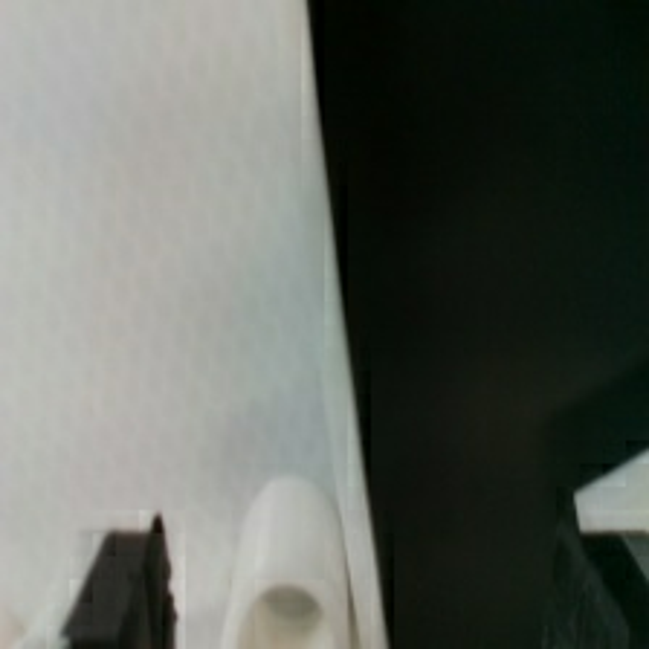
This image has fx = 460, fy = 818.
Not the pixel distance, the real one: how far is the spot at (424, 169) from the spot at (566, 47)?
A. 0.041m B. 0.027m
A. 0.041m
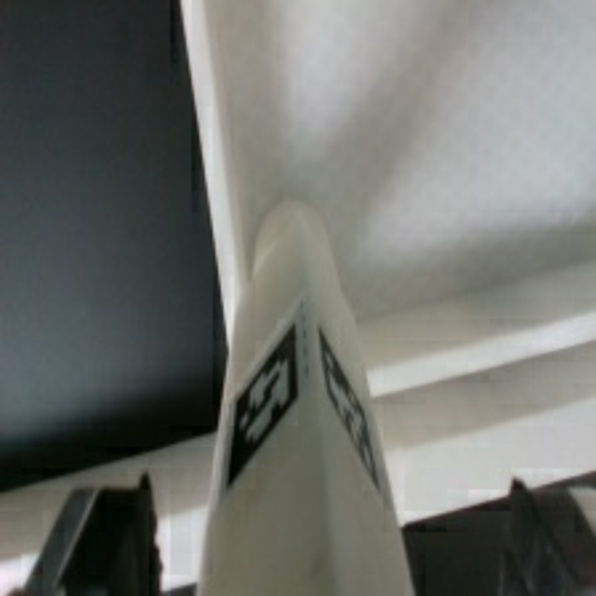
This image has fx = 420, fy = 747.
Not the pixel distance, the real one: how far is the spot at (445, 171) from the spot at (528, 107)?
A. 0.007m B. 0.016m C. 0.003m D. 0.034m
D. 0.034m
